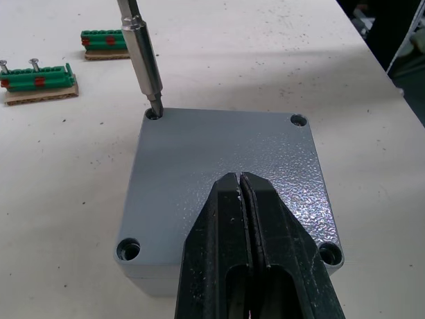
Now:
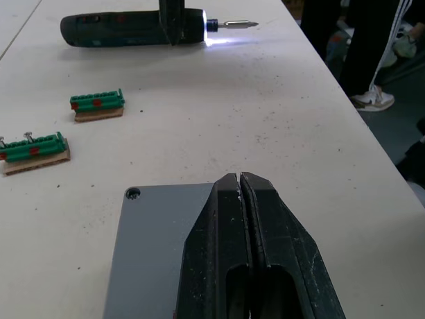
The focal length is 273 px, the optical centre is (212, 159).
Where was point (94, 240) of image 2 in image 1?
[101, 176]
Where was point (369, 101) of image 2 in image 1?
hidden
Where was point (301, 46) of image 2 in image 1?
[330, 8]
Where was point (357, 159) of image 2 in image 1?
[386, 122]
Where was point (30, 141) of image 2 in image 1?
[35, 69]
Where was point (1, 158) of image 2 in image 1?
[2, 85]
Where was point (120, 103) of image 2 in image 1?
hidden
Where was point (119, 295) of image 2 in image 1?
[137, 215]
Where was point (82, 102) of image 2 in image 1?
[94, 37]
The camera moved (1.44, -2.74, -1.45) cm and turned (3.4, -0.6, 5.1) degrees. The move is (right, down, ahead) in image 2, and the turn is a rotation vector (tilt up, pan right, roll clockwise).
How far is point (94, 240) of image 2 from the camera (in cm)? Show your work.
Same point in image 1: (101, 176)
Lens distortion: small
With the camera's turn undone = (101, 176) rotated by (-3.4, 0.6, -5.1) degrees = (106, 202)
Parallax in y = 202 - 240 = -38 px
Pixels from centre = 202 - 159 = 43 px
Depth = (focal length * move down - pixels from centre * move ahead) / parallax = (273 * (-2.74) - 43 * (-1.45)) / (-38) = (-748.02 - (-62.35)) / (-38) = -685.67 / (-38) = 18.0 cm
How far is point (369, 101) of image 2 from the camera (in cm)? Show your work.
Same point in image 1: hidden, so can't triangulate
Depth: about 118.9 cm
